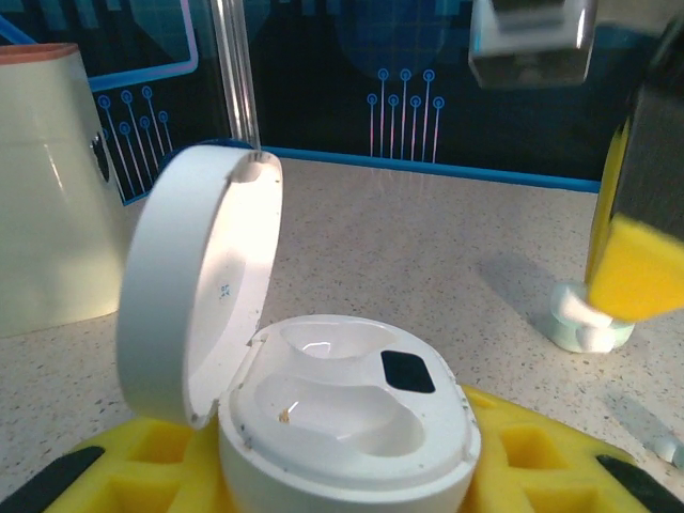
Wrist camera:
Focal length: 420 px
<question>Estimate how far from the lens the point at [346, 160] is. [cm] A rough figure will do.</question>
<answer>74 centimeters.</answer>
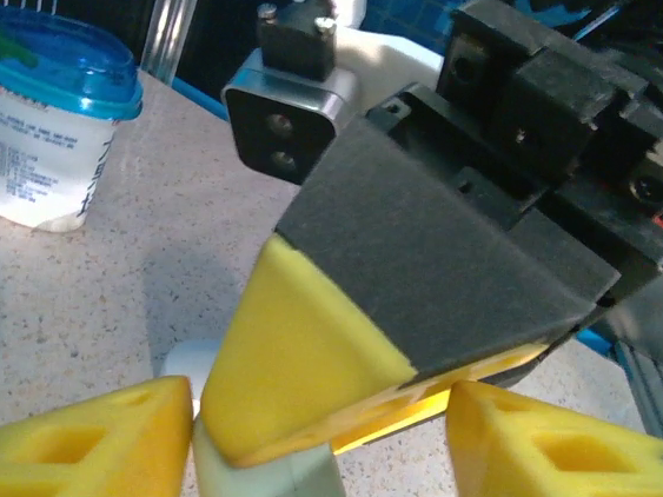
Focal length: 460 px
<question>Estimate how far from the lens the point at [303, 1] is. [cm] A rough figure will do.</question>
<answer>14 centimeters.</answer>
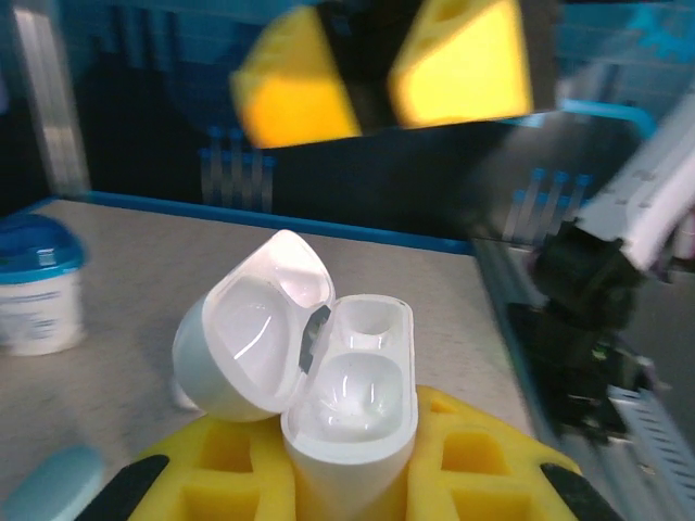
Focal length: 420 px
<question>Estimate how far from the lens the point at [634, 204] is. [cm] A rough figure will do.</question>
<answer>37 centimeters.</answer>
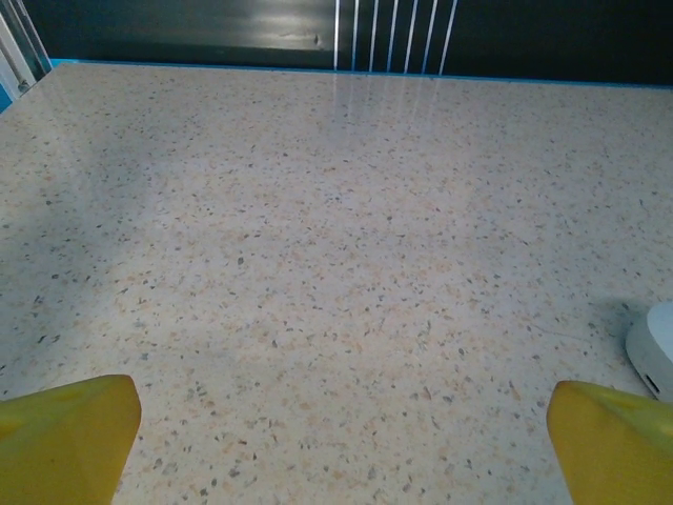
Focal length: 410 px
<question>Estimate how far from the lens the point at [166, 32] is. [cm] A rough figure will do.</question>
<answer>41 centimeters.</answer>
